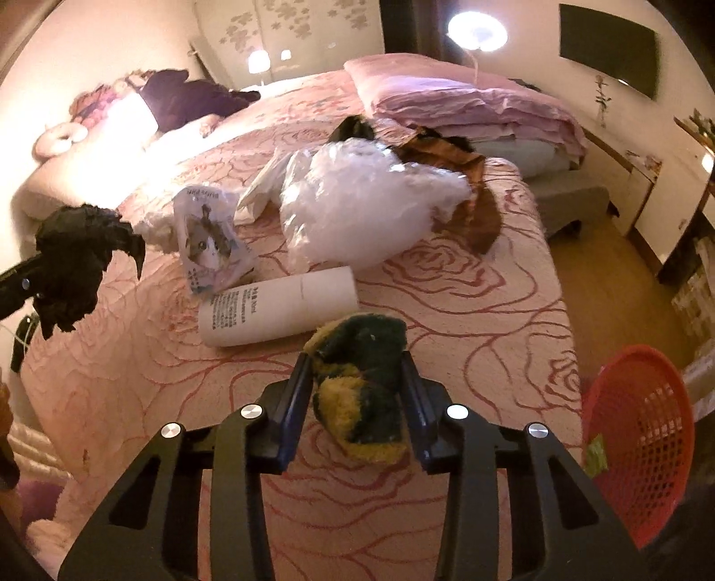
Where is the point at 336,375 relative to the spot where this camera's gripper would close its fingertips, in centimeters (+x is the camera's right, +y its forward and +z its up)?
(-0.8, -2.4, 0.4)

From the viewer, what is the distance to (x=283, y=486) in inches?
4.24

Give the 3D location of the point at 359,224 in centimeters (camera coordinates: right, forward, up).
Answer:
(0.3, 14.7, 3.8)

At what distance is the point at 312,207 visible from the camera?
0.150m

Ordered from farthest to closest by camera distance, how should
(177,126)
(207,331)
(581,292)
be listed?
(177,126) > (581,292) > (207,331)

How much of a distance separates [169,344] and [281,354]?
0.091 m

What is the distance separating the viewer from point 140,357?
0.515 ft

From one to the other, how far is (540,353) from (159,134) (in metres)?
1.717

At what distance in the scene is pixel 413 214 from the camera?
154 mm

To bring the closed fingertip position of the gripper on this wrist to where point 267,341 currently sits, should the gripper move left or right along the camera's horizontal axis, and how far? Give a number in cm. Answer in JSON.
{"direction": "left", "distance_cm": 5.3}

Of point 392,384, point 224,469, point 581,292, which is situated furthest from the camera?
point 581,292

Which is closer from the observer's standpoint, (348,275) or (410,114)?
(348,275)

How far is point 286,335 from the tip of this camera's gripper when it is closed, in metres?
0.046

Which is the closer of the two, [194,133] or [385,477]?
[385,477]

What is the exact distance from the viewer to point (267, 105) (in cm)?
115.2

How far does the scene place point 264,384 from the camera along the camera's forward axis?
0.466ft

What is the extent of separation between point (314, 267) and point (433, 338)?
0.304 feet

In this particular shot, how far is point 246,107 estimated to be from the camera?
125.0 centimetres

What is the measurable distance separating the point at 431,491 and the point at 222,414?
0.117m

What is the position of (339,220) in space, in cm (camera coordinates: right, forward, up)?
(-0.8, 14.7, 4.0)

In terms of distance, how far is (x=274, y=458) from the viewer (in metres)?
0.063

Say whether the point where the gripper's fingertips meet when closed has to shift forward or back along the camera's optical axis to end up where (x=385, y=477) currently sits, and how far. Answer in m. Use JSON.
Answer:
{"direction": "back", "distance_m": 0.021}

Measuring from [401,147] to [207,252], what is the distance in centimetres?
16.1

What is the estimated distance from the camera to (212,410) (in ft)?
0.438

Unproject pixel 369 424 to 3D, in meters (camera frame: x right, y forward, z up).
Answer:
(0.006, 0.096, -0.049)

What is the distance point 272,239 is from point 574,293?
107.0 cm
